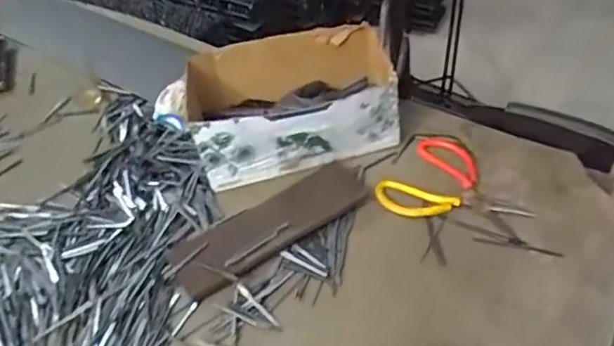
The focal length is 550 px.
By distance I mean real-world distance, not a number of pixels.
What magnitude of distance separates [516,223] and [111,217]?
0.52 metres

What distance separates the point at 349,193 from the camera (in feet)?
2.24

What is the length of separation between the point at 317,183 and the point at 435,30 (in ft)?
4.95

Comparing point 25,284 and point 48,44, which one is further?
point 48,44

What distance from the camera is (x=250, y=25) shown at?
129.2 cm

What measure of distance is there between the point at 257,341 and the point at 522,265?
12.02 inches

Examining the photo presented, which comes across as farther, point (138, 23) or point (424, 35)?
point (424, 35)

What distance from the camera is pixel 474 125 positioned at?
79.2cm

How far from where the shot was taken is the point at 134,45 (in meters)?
1.12

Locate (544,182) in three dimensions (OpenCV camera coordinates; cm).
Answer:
(29.8, 1.2, 68.8)

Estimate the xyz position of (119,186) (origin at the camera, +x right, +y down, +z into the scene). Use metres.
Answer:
(-0.266, 0.019, 0.775)

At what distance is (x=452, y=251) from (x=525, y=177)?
0.490ft

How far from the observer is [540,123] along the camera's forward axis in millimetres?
746

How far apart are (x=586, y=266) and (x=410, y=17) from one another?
1523 mm

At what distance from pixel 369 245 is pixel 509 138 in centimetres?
27.3

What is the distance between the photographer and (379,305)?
60.6cm

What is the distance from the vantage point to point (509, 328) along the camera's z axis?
572mm

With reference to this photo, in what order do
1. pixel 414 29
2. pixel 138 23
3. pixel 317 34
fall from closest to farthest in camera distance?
1. pixel 317 34
2. pixel 138 23
3. pixel 414 29

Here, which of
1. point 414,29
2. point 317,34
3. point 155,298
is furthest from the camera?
point 414,29

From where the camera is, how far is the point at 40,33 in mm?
1186

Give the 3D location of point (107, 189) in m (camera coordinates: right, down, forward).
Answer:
(-0.282, 0.023, 0.773)

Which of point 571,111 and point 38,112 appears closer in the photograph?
point 38,112

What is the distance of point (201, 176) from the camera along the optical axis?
2.535 ft
